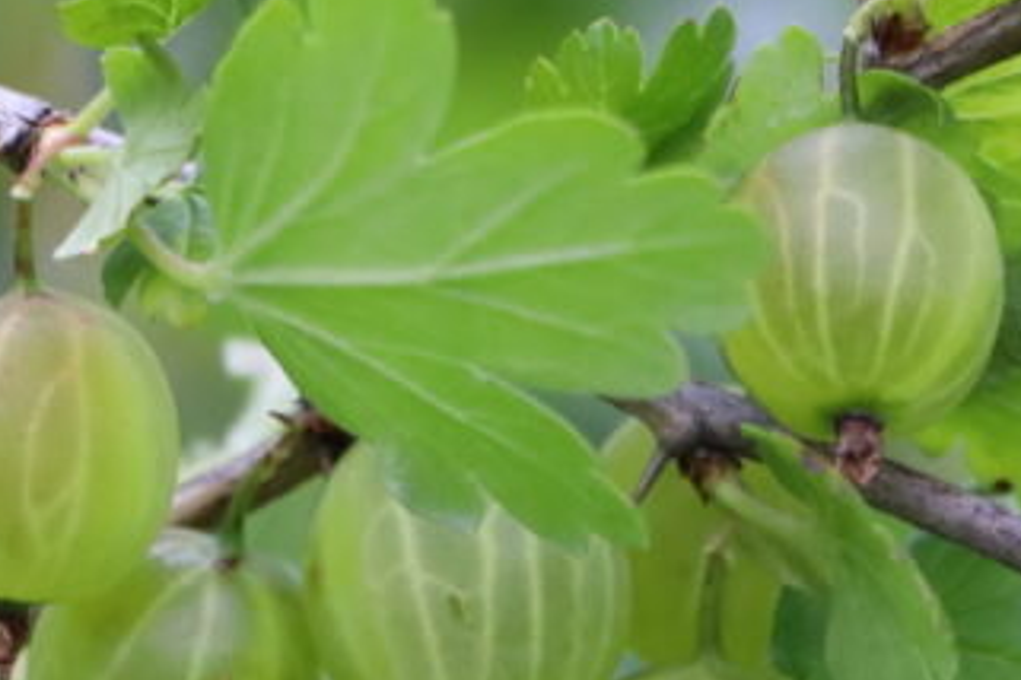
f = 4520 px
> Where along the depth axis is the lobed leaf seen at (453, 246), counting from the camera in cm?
21.5
